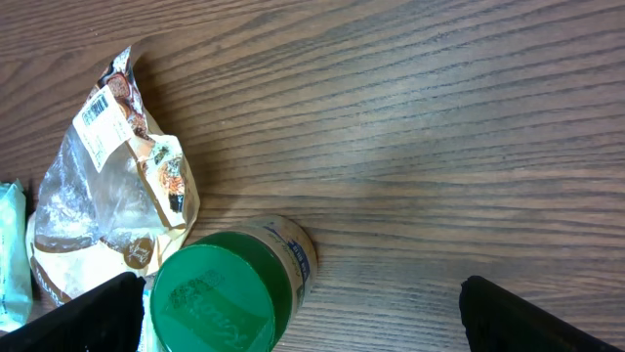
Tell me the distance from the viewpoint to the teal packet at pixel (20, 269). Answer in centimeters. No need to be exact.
27 cm
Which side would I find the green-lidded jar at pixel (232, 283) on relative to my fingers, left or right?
left
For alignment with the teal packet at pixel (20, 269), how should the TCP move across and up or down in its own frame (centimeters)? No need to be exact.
25 cm to the left / 11 cm down
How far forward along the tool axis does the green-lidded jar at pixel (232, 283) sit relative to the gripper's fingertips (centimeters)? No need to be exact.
4 cm
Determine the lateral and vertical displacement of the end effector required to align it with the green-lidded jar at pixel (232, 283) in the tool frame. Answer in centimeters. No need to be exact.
3 cm to the left / 3 cm down
